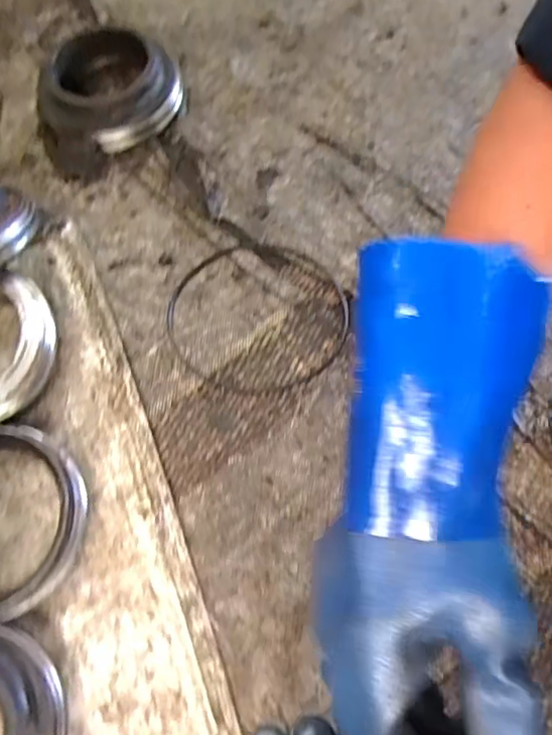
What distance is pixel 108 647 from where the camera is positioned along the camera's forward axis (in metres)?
0.468

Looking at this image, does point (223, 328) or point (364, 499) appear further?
point (223, 328)

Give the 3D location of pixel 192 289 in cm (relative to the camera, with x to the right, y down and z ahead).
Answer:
(-8.3, -7.8, 58.4)

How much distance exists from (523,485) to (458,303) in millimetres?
315

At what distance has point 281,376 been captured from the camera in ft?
1.793

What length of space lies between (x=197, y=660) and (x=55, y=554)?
5.58 inches

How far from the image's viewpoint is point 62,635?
474mm

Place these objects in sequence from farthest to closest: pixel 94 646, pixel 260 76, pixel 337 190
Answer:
pixel 260 76, pixel 337 190, pixel 94 646

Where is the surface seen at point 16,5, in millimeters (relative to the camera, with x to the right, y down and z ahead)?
(-337, -471, 762)

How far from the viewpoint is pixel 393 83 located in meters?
0.678

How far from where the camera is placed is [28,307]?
53.3 centimetres

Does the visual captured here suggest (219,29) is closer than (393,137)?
No

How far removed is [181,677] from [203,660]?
0.067ft

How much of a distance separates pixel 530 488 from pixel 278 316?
0.271 m

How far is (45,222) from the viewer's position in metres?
0.609

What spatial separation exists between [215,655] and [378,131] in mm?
547

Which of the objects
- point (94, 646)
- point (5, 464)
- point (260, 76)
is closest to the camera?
point (94, 646)

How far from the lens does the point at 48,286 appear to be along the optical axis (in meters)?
0.589

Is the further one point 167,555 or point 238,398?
point 238,398

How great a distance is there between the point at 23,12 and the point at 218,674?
31.78 inches

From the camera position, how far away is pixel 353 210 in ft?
2.008

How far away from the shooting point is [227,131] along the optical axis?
663mm

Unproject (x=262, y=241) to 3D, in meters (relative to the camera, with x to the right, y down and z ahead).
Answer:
(-0.014, -0.131, 0.606)
